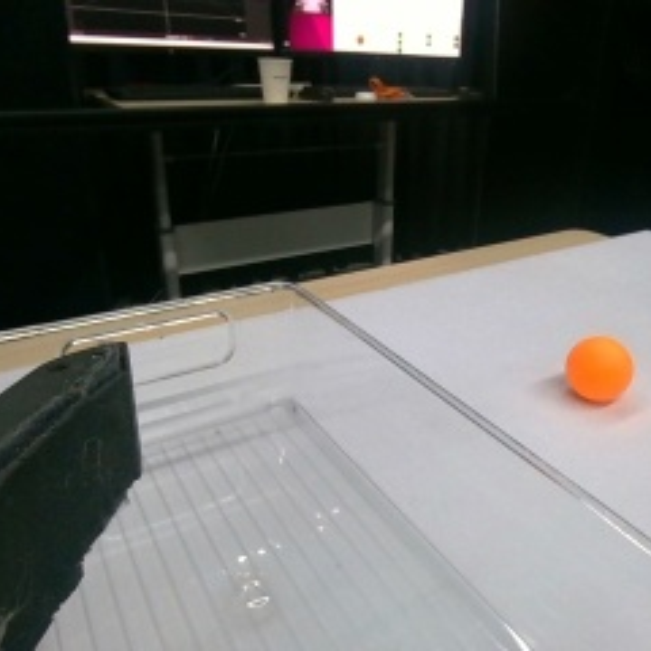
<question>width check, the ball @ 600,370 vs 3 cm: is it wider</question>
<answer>Yep</answer>
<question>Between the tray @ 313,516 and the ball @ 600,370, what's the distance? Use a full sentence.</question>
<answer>Taking depth into account, the tray @ 313,516 and the ball @ 600,370 are 19 cm apart.</answer>
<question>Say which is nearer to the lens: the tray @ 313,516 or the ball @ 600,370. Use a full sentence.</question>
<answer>For the tray @ 313,516 versus the ball @ 600,370, closer to the camera is the tray.</answer>
